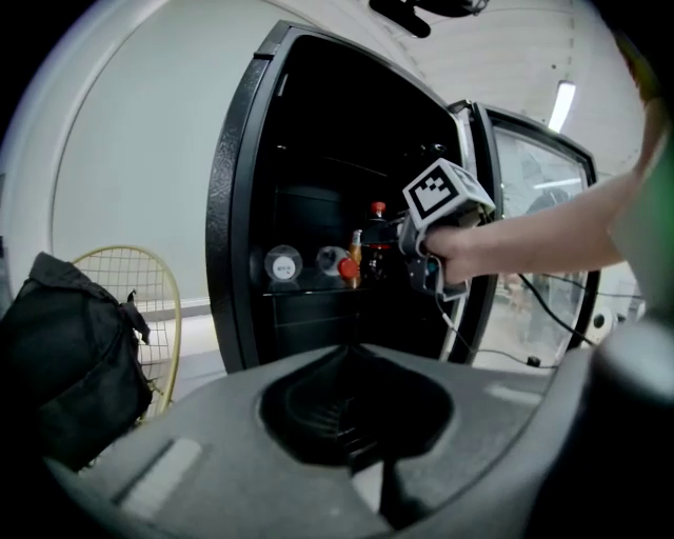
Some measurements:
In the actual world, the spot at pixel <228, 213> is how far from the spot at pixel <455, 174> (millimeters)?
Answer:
My estimate is 216 millimetres.
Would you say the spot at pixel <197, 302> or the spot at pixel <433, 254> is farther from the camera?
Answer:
The spot at pixel <197, 302> lies farther out.
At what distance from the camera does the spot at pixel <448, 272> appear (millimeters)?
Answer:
181 millimetres or so.
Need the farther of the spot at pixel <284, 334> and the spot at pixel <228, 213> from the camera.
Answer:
Farther: the spot at pixel <284, 334>
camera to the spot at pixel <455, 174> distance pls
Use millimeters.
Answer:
Close to 132 millimetres.
